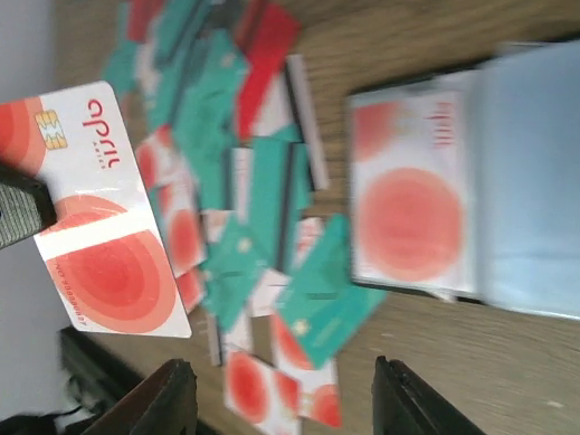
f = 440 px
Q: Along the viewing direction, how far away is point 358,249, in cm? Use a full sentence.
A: The distance between the lens and point 358,249 is 22.9 cm.
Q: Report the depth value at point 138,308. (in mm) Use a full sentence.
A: Relative to the camera, point 138,308 sits at a depth of 152 mm.
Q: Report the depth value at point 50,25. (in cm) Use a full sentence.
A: Measured from the camera, point 50,25 is 70.0 cm away.
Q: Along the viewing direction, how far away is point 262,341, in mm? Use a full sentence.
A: The depth of point 262,341 is 311 mm.
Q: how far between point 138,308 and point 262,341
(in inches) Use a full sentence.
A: distance from point 138,308 to point 262,341 is roughly 6.8 in
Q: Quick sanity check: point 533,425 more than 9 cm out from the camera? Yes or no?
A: Yes
